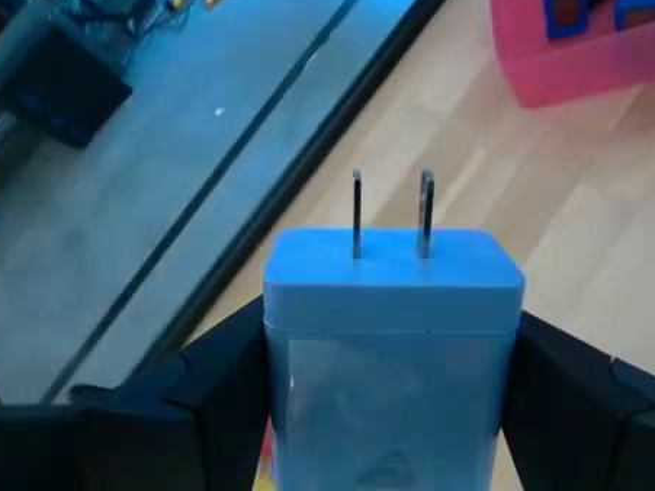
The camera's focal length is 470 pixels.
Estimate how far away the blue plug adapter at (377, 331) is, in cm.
8.1
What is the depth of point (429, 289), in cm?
7.8
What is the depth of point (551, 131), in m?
0.405
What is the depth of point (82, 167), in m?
2.512
